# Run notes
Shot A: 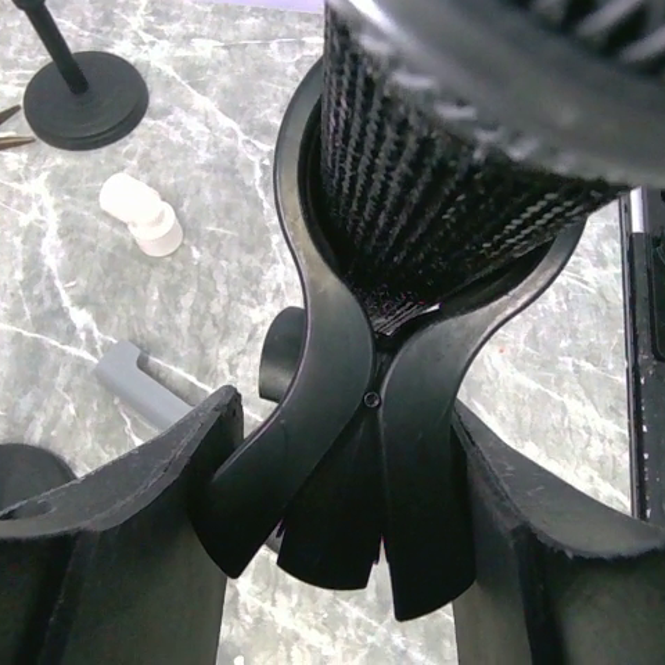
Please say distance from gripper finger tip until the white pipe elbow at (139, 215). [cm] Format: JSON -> {"estimate_cm": 36.9}
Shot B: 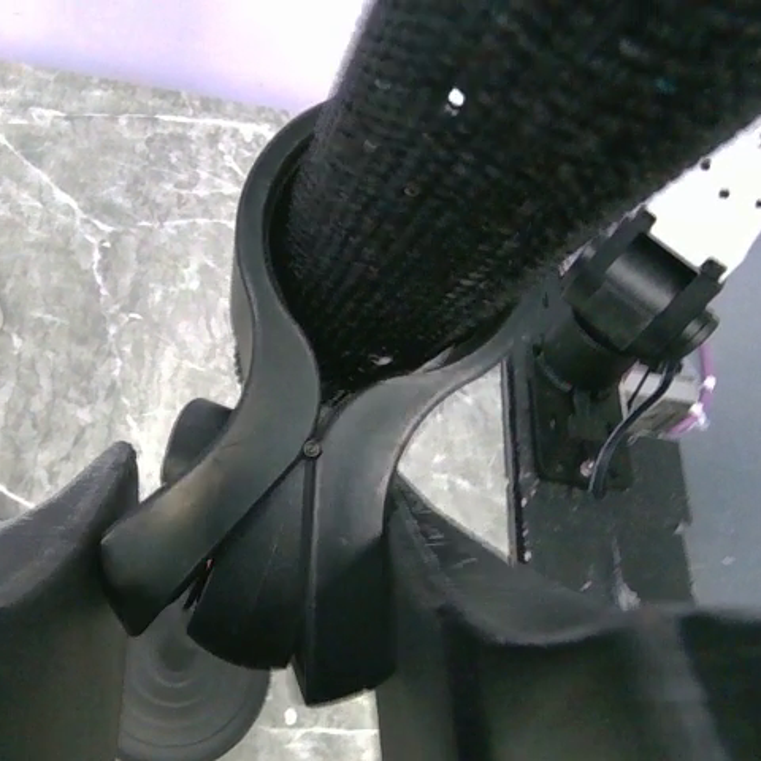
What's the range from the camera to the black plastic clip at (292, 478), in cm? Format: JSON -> {"estimate_cm": 10.7}
